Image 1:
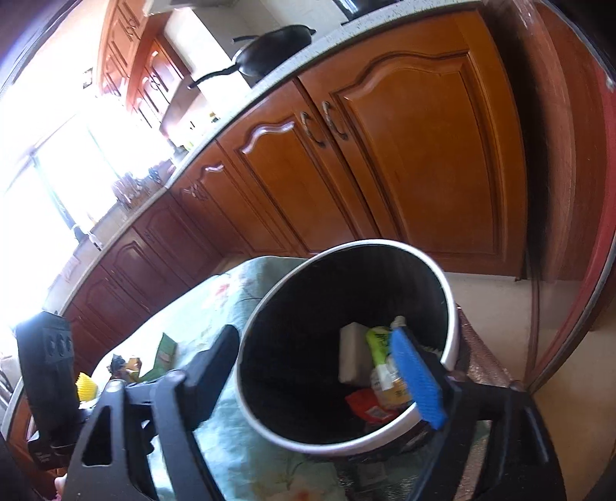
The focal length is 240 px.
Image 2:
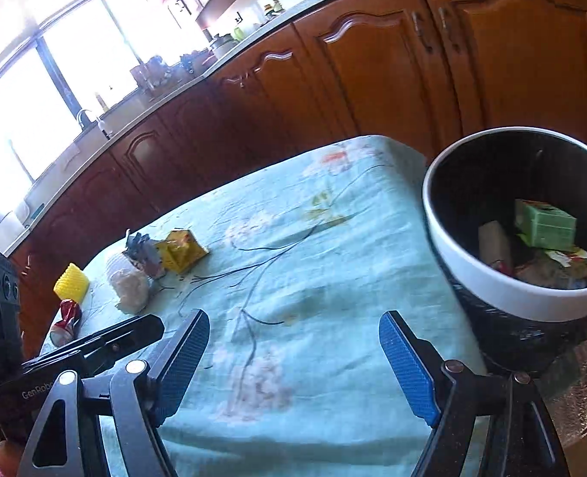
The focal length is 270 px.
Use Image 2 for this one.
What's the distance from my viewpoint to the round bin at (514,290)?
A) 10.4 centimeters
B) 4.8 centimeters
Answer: A
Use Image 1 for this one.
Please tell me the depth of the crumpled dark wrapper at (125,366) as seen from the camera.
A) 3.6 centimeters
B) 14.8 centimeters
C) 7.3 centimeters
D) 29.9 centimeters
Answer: D
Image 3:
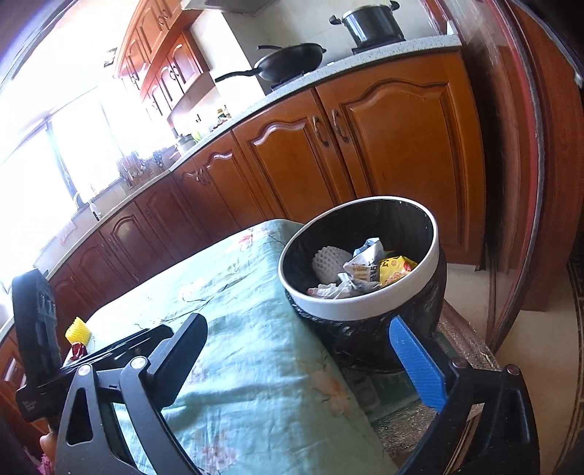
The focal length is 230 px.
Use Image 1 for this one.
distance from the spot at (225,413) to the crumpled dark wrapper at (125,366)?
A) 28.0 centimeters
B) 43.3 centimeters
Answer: A
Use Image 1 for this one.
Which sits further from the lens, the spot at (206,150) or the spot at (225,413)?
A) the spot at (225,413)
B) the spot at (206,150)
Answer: B
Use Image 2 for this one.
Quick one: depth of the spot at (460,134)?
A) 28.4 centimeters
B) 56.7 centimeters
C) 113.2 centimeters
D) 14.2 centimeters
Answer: B
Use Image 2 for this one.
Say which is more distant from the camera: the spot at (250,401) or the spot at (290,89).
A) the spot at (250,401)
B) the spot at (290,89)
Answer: B
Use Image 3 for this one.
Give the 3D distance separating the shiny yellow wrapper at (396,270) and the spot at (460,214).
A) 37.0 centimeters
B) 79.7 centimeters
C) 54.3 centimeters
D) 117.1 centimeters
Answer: C
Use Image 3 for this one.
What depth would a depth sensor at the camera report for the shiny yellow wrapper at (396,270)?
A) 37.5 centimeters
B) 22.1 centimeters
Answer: B
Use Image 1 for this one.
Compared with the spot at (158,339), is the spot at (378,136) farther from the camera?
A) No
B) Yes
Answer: B
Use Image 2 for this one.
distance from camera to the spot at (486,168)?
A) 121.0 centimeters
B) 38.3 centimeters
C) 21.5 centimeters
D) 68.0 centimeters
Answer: C
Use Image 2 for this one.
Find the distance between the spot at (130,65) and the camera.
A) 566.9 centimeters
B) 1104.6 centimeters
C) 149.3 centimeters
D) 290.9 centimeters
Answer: C
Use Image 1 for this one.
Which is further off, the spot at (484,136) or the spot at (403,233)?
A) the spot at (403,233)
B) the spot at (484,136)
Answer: A
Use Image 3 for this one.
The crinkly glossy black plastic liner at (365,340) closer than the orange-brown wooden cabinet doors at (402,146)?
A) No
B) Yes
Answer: B
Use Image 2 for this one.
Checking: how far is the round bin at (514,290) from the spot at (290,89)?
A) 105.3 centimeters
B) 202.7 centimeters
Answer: A
